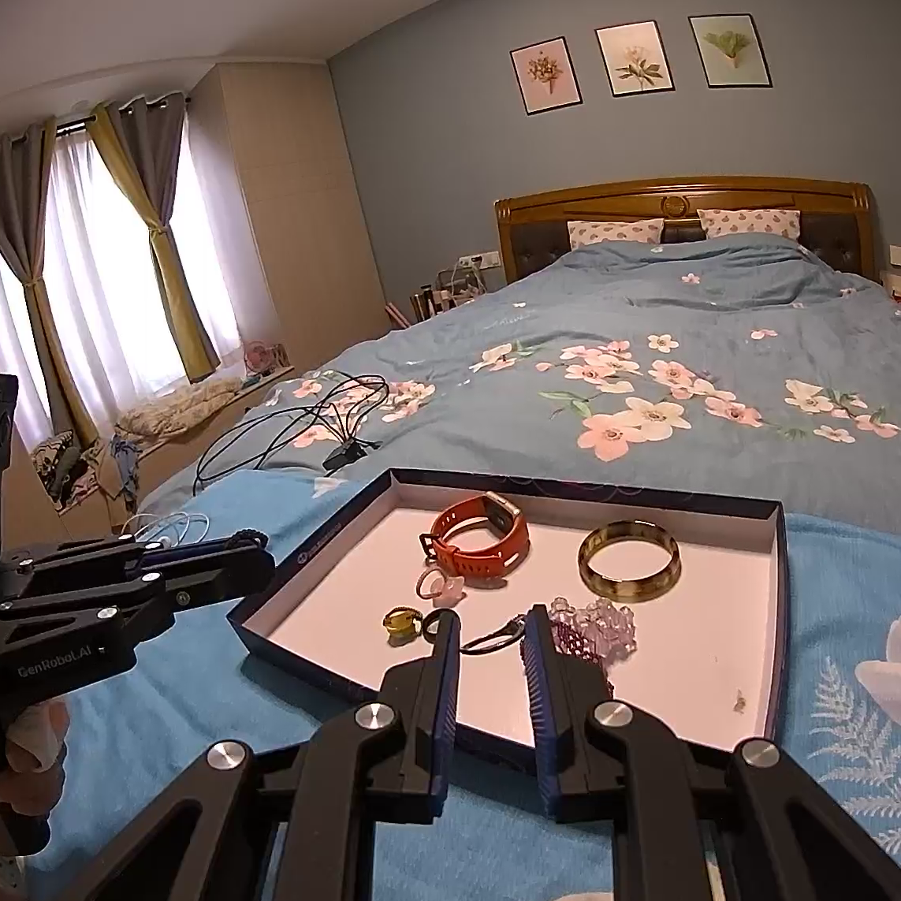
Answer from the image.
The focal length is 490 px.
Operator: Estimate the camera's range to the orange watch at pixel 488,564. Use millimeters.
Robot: 296 millimeters
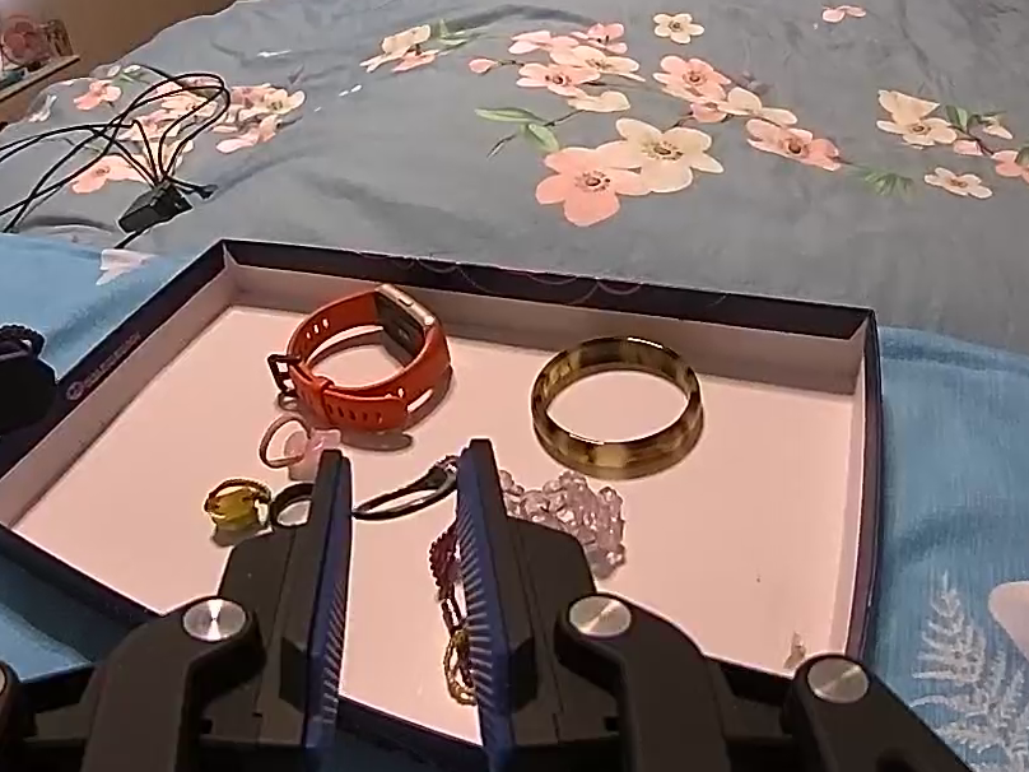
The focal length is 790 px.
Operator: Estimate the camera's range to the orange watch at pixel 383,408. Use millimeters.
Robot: 284 millimeters
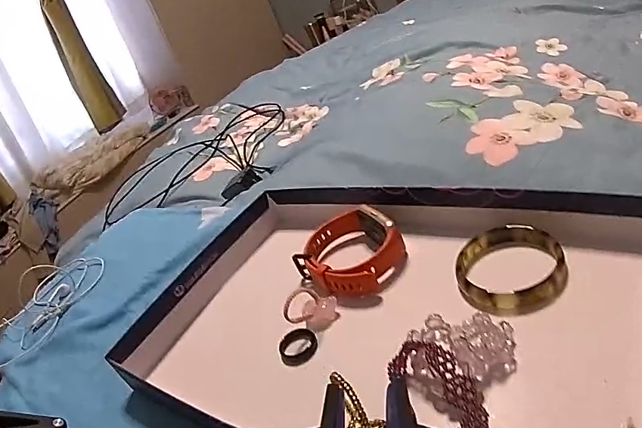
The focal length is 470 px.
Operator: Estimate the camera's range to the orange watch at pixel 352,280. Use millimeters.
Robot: 270 millimeters
